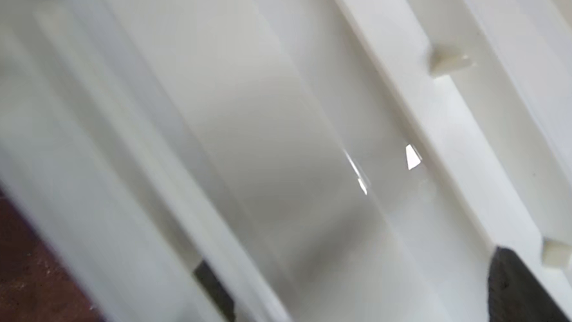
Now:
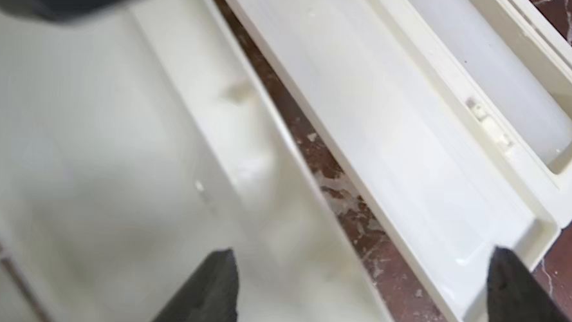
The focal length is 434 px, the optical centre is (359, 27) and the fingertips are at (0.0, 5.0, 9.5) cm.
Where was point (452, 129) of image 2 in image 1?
[571, 46]
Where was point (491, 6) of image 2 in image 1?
out of view
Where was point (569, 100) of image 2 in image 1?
out of view
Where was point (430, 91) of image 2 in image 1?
[548, 3]
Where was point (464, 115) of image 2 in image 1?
out of view
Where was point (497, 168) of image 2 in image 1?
out of view
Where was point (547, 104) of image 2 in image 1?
out of view
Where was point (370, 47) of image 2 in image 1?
out of view
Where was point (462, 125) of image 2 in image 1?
out of view
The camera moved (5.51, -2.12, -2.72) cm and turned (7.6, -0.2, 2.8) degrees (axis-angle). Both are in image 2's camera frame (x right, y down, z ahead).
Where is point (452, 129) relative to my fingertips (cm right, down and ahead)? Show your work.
Same point in image 1: (571, 46)
Lens distortion: small
Corrected for the turn = (571, 46) rotated by (-7.6, 0.2, -2.8) degrees = (578, 94)
Parallax in x = 578 - 452 = 126 px
Pixels from centre = 578 - 359 = 219 px
Depth = (focal length * move right - pixels from centre * move ahead) / parallax = (434 * 5.51 - 219 * (-2.72)) / 126 = (2391.34 - (-595.68)) / 126 = 2987.02 / 126 = 23.7 cm
Right of the camera ≈ 5.1 cm
Down from the camera ≈ 5.2 cm
Offset = (right, down, depth) - fingertips = (5.1, 5.2, 23.7) - (0.0, 5.0, 9.5) = (5.1, 0.2, 14.2) cm
Between the fingers? no
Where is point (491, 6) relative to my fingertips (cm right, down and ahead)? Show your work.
Same point in image 1: out of view, so can't triangulate
Depth ≈ 28.1 cm
Right of the camera ≈ 8.6 cm
Down from the camera ≈ -1.2 cm
Offset = (right, down, depth) - fingertips = (8.6, -1.2, 28.1) - (0.0, 5.0, 9.5) = (8.6, -6.2, 18.6) cm
Between the fingers? no
